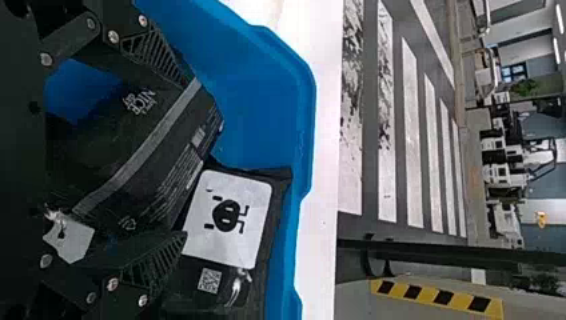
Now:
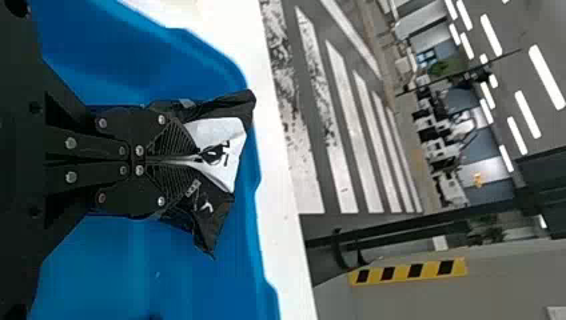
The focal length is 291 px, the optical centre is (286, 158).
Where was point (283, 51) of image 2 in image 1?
[355, 42]
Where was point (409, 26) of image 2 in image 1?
[502, 33]
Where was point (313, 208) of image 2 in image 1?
[350, 208]
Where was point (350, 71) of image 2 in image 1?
[421, 74]
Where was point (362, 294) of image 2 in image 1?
[381, 304]
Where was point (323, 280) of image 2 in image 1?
[345, 281]
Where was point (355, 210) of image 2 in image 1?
[394, 219]
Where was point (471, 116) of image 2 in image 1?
[552, 147]
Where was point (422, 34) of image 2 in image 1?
[516, 44]
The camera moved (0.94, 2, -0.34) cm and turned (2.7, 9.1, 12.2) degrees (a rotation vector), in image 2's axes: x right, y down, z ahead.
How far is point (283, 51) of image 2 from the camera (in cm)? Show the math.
In image 1: (355, 42)
Lens distortion: small
With the camera's turn undone = (355, 42) rotated by (-2.7, -9.1, -12.2) degrees = (284, 53)
Parallax in y = 53 - 51 = 2 px, too small to triangulate
Depth ~ 248.3 cm
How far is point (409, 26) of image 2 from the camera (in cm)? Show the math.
In image 1: (502, 33)
Lens distortion: small
With the camera's turn undone = (502, 33) rotated by (-2.7, -9.1, -12.2) degrees = (409, 26)
Parallax in x = 409 - 409 = 0 px, too small to triangulate
Depth ~ 776.9 cm
